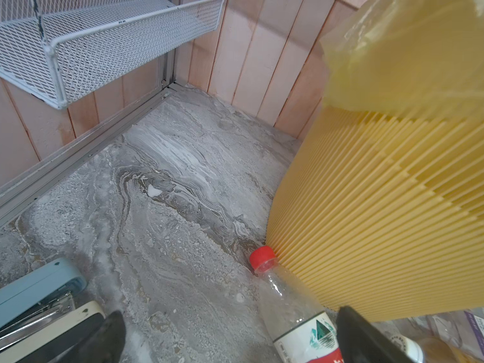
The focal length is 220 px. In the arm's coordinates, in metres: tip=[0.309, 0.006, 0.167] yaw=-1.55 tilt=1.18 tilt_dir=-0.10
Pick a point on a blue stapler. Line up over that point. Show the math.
Blue stapler: pixel (6, 299)
Spot straight below the gripper: (182, 361)
Offset right in the image ~ -0.149 m
Offset up in the image ~ 0.034 m
Image right, in the arm's axes = (cos(yaw), sin(yaw)) = (cos(-1.55), sin(-1.55)) = (0.021, -1.000)
Image up, in the arm's axes = (-sin(yaw), cos(yaw)) = (1.000, 0.021)
Move = offset right * image right + offset up * image up = -0.149 * (0.021, -1.000) + 0.034 * (1.000, 0.021) = (0.031, 0.150) m
Target = tip + move = (0.309, 0.006) + (0.031, 0.150) = (0.340, 0.156) m
Distance to move = sqrt(0.031**2 + 0.150**2) = 0.153 m
Lined up to begin with (within 0.02 m)? 0.153 >= 0.02, so no
